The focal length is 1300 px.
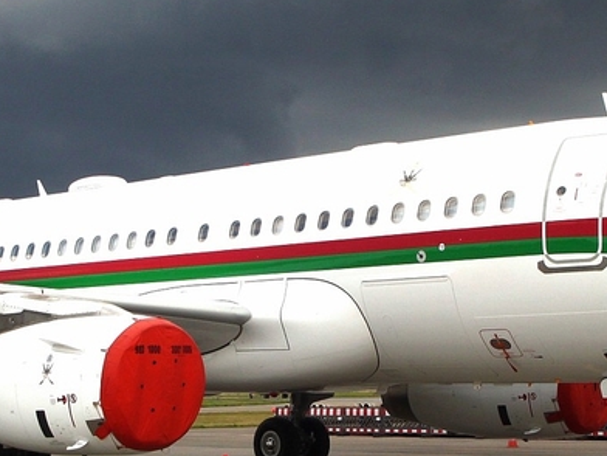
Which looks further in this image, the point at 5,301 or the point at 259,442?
the point at 259,442

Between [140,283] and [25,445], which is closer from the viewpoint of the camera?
[25,445]

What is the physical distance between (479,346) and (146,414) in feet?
13.4

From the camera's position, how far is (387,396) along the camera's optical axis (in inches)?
810

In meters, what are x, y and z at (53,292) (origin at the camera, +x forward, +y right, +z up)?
(17.48, -3.35, -0.86)

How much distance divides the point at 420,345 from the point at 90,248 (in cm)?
653

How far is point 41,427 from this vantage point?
15.3 m

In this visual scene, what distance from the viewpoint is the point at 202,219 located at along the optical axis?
749 inches

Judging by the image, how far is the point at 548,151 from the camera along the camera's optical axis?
15.5m

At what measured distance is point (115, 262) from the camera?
65.5ft

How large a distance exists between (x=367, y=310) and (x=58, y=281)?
651cm

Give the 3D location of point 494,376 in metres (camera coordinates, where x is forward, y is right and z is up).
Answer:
(16.34, 2.41, -1.86)

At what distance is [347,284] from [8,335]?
4.33 meters

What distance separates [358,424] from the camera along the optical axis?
122 feet

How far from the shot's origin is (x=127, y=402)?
1467 cm

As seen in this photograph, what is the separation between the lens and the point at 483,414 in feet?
64.6

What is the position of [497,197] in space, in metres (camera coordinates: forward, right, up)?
(15.43, 2.31, 0.36)

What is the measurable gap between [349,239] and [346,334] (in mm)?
1219

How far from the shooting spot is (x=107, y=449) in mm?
15044

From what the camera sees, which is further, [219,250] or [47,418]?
[219,250]

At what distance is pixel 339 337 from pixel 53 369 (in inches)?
145
